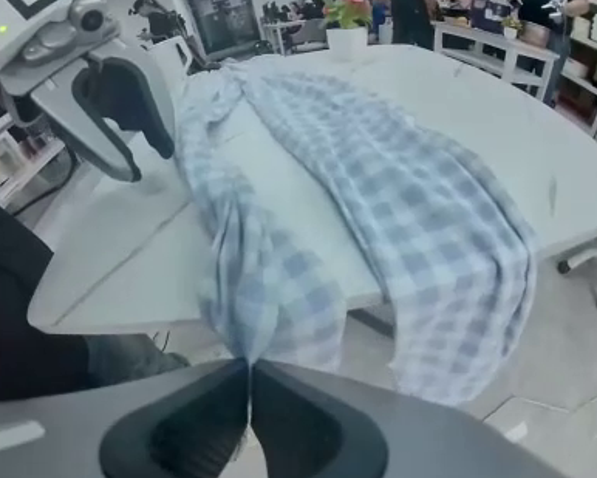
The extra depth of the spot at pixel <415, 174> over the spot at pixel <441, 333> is 25 mm.
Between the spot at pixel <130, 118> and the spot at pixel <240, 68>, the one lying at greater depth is the spot at pixel <240, 68>.
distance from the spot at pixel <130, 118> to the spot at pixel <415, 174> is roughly 237 mm
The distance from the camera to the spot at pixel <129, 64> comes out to 128 mm.
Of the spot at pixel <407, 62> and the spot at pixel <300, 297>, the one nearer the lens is the spot at pixel <300, 297>.
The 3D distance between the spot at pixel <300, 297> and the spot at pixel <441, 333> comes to 93 mm.
